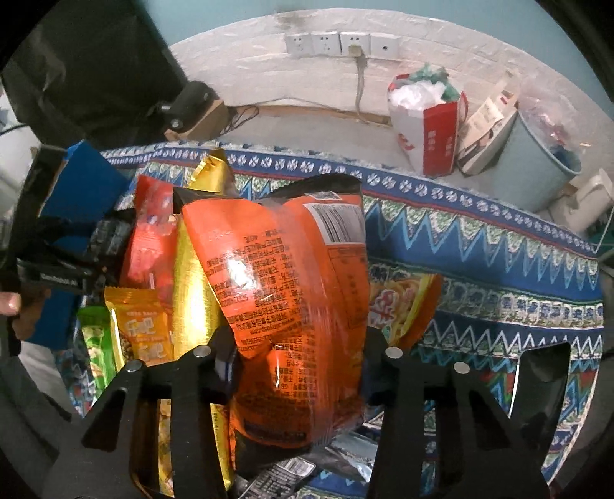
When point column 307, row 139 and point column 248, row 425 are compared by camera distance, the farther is point column 307, row 139.
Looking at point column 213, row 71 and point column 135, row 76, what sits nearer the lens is point column 135, row 76.
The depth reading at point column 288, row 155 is 0.210 m.
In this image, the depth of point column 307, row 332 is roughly 0.076 m.
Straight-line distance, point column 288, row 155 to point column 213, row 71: 0.826 m.
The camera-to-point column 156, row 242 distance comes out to 0.160 m.
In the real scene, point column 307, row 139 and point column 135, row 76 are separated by 0.701 m, point to point.
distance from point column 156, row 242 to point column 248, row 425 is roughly 0.145 m
